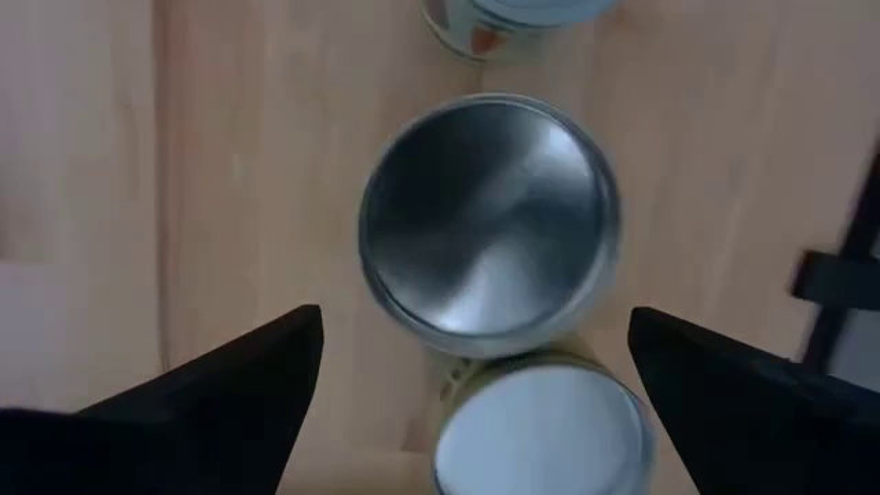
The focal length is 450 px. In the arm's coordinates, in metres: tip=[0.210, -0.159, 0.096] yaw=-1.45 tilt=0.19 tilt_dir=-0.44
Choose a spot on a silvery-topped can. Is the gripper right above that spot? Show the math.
Silvery-topped can: pixel (490, 29)
Where the gripper would land: (474, 310)
Error right in the picture: about 0.008 m
Error up in the picture: about 0.080 m
Picture right, in the arm's axes = (cos(yaw), sin(yaw)) = (cos(-1.45), sin(-1.45)) = (0.121, -0.993)
Picture up, in the arm's axes = (-sin(yaw), cos(yaw)) = (0.993, 0.121)
Move = error right * picture right + error up * picture up = 0.008 * (0.121, -0.993) + 0.080 * (0.993, 0.121) = (0.080, 0.002) m
Goal = tip + move = (0.210, -0.159) + (0.080, 0.002) = (0.290, -0.157) m
Distance to move = sqrt(0.080^2 + 0.002^2) = 0.080 m
Lined up (within 0.02 m)? 0.080 >= 0.02, so no
